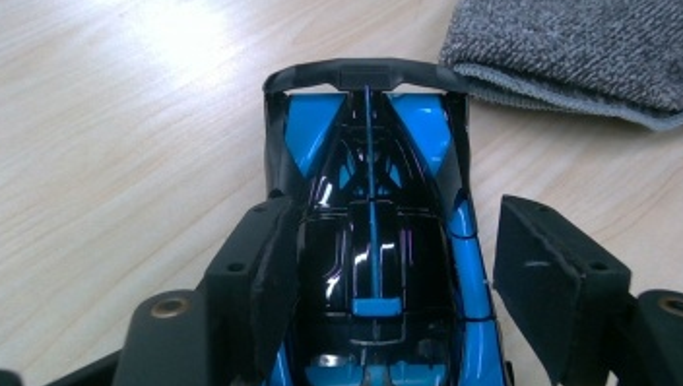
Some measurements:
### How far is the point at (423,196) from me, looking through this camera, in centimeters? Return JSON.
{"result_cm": 10.1}

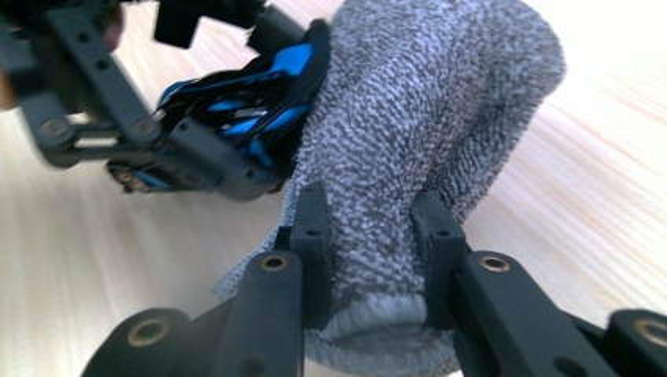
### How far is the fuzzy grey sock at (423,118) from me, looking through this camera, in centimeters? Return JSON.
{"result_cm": 9.2}

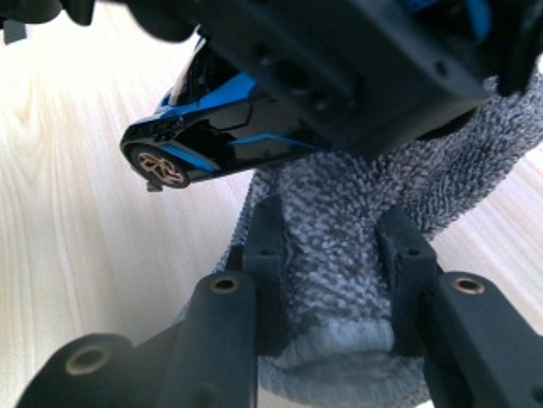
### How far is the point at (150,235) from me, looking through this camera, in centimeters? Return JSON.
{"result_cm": 22.7}

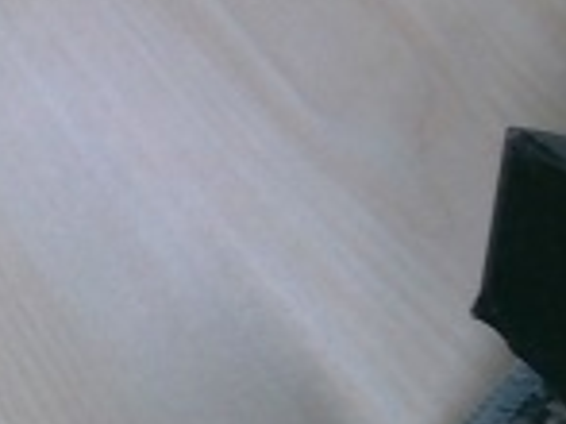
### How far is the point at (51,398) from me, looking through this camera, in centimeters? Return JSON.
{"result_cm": 14.4}

